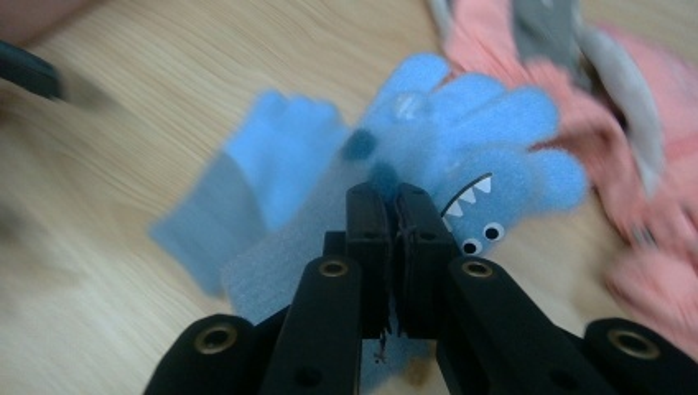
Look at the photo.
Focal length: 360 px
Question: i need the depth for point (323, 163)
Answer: 0.217 metres.

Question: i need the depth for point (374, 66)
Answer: 0.261 metres.

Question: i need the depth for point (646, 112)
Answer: 0.189 metres.

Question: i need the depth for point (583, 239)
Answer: 0.208 metres.

